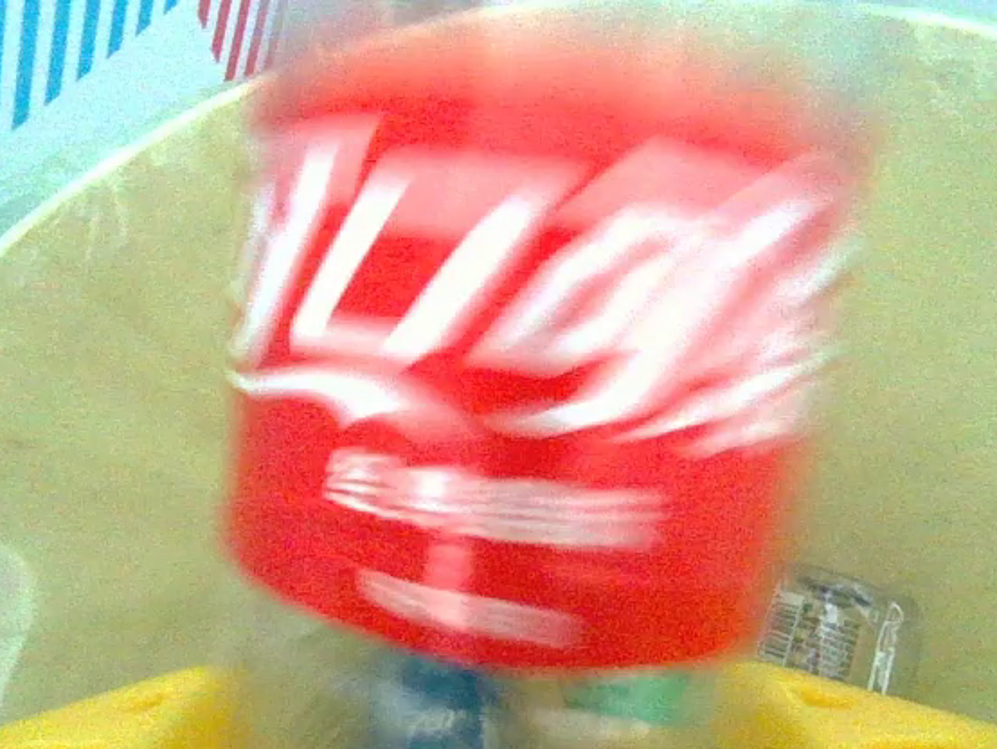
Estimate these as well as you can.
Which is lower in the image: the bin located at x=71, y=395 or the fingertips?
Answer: the fingertips
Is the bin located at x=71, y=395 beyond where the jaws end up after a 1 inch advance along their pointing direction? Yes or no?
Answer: yes
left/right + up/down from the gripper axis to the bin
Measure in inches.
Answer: left by 2.8 inches, up by 1.0 inches
